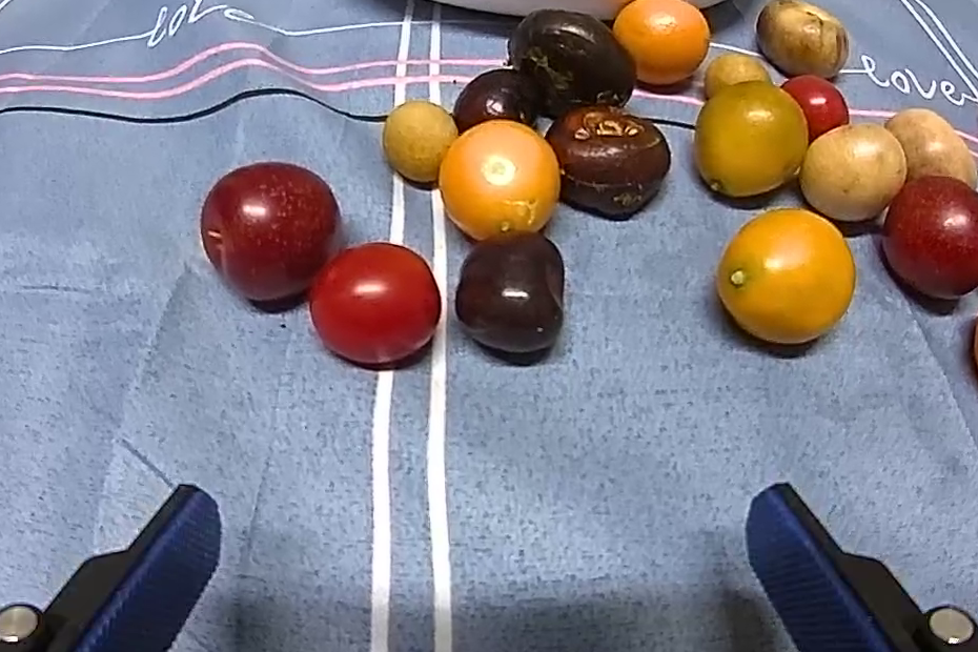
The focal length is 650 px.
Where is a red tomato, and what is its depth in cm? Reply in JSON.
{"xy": [378, 293], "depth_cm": 15.3}
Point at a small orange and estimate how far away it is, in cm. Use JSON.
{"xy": [665, 32], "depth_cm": 22.8}
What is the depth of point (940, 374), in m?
0.162
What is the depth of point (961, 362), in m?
0.165
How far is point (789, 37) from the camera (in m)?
0.251
